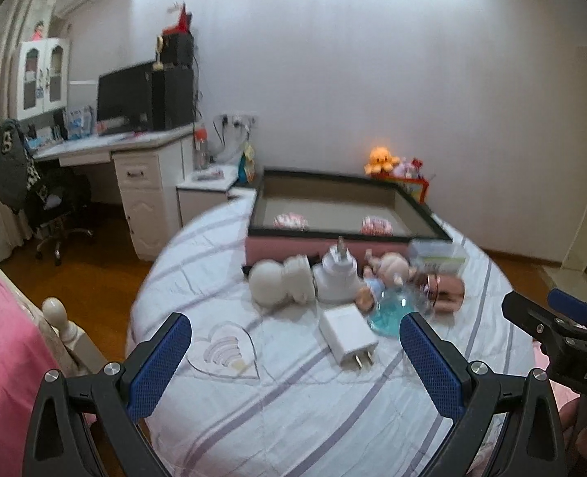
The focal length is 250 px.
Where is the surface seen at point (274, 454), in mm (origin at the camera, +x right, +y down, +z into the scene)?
(-13, 151, 128)

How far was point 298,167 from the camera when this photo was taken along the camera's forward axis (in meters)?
1.550

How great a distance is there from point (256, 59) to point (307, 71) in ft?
1.023

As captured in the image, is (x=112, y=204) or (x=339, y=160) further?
(x=112, y=204)

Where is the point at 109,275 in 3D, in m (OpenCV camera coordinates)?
(-1.091, 0.215, 1.195)

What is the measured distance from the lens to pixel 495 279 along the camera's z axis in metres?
0.319

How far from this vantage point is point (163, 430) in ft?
0.427

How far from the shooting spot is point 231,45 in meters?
1.164

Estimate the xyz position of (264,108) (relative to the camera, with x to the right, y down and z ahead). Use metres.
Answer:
(-0.174, -0.784, 1.376)

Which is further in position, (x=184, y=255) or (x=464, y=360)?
(x=184, y=255)

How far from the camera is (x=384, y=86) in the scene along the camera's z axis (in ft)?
4.054

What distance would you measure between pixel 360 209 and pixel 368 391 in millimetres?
362

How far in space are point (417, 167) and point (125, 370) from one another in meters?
1.679

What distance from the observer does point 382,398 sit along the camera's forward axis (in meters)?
0.171

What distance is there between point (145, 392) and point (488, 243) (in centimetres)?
236.2

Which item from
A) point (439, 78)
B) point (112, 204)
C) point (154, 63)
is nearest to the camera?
point (154, 63)

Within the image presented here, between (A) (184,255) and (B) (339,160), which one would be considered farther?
(B) (339,160)

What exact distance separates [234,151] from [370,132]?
0.860 meters

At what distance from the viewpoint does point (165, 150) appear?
1080mm

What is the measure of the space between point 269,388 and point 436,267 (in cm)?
23.9

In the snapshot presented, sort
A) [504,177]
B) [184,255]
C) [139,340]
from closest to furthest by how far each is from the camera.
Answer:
1. [139,340]
2. [184,255]
3. [504,177]

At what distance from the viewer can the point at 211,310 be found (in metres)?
0.242

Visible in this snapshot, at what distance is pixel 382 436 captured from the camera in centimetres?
14.0
